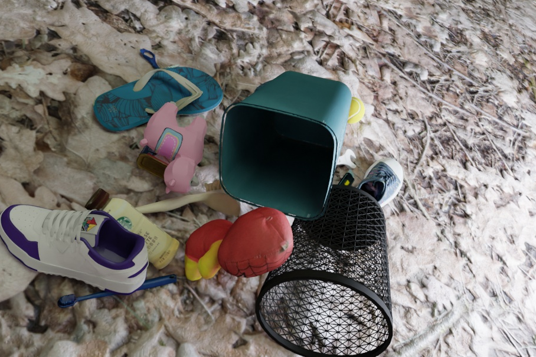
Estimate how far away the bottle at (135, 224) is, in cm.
88.4
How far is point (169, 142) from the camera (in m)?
0.93
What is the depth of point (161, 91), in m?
1.07
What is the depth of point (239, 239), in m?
0.83
